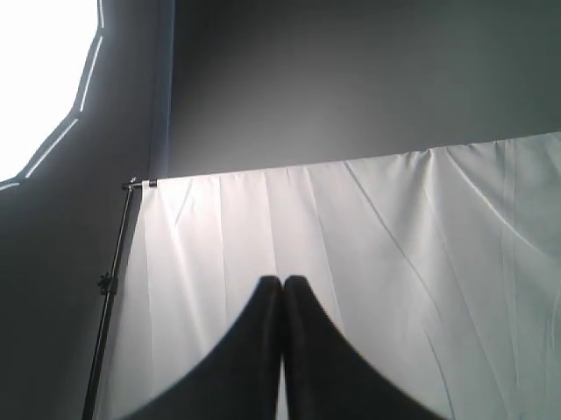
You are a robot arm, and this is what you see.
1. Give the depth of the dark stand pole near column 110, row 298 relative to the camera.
916 mm
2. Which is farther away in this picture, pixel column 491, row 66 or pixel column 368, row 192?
Pixel column 491, row 66
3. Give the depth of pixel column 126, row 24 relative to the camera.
1363 mm
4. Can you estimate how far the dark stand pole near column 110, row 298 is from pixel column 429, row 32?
1317 mm
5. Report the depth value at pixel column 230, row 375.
70 mm
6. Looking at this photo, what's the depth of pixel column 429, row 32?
1512 mm
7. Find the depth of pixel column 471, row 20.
1506 mm
